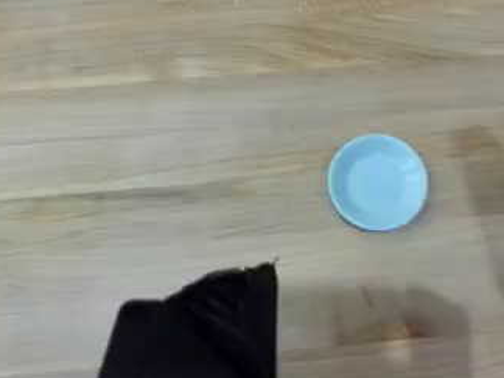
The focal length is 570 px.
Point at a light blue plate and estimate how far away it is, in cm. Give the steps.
Pixel: (377, 178)
Opposite edges: (329, 182), (427, 182)
Apparent span = 427 - 329 = 98 px
Actual span ≈ 7.8 cm
Depth = focal length × actual span / apparent span = 570 × 7.8 / 98 = 45.4 cm
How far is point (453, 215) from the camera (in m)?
0.457
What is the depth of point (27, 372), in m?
0.433
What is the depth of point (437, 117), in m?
0.473
